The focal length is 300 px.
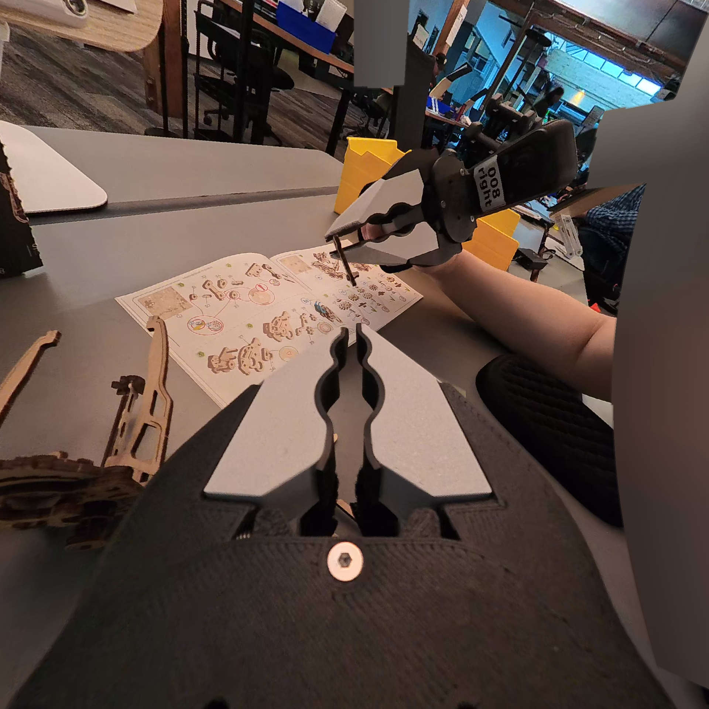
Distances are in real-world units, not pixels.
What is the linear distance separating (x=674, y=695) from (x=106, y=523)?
0.34 m

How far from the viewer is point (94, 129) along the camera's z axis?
178.0cm

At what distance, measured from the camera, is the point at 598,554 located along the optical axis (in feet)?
0.77

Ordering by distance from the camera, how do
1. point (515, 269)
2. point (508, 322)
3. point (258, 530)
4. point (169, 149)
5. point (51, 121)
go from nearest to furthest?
point (258, 530)
point (508, 322)
point (169, 149)
point (515, 269)
point (51, 121)

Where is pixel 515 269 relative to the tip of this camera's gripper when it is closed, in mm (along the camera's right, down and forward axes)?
(414, -203, 610)

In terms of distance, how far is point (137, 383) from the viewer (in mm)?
159

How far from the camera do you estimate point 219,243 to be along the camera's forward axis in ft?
1.02

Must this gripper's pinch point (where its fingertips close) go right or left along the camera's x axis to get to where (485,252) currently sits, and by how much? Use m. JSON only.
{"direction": "right", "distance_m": 0.185}

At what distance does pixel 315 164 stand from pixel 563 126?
1.762 feet

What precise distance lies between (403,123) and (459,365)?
1090 mm

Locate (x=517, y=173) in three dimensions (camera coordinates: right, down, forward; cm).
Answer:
(12.7, -14.1, 23.3)

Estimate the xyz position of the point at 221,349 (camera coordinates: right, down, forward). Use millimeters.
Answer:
(-99, -4, 220)

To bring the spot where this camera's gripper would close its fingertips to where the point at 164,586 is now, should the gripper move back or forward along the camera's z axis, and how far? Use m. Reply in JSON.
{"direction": "back", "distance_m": 0.105}

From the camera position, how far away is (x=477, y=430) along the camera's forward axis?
79 millimetres

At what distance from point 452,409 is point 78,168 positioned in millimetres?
431

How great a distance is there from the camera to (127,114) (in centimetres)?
208.5

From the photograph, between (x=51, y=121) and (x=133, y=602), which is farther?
(x=51, y=121)

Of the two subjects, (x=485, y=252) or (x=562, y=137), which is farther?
(x=485, y=252)

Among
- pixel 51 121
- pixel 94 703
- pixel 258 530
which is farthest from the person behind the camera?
pixel 51 121

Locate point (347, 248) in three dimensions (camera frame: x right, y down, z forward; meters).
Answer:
(-0.005, -0.076, 0.212)

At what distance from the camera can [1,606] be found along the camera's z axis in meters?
0.11

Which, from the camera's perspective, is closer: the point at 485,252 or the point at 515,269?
the point at 485,252

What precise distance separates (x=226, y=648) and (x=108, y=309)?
0.794 feet

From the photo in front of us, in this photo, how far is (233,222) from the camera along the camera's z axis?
1.141 ft

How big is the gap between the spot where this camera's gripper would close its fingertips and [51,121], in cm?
261.6

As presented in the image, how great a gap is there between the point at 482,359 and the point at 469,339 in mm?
32

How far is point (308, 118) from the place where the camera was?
3942mm
